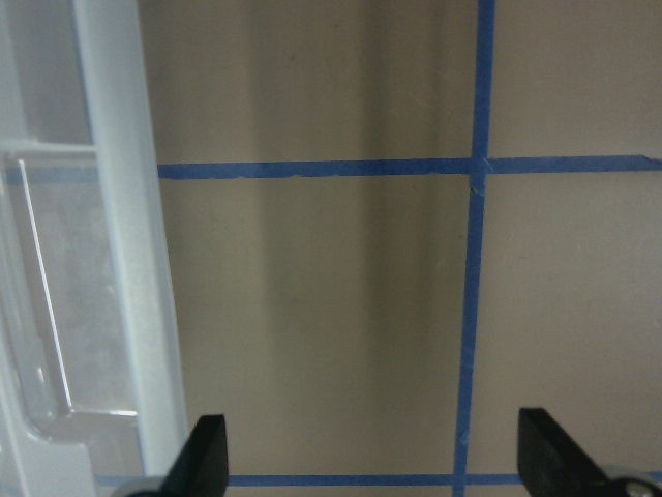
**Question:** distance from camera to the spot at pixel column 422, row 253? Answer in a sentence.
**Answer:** The spot at pixel column 422, row 253 sits about 32.1 cm away.

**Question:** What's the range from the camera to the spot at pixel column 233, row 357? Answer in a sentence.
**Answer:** It's roughly 34.6 cm from the lens.

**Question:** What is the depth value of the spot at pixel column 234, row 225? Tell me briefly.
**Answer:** Roughly 31.8 cm from the viewpoint.

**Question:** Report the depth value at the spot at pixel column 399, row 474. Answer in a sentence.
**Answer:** The spot at pixel column 399, row 474 sits about 37.2 cm away.

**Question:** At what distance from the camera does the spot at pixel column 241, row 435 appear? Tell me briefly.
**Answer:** Roughly 36.4 cm from the viewpoint.

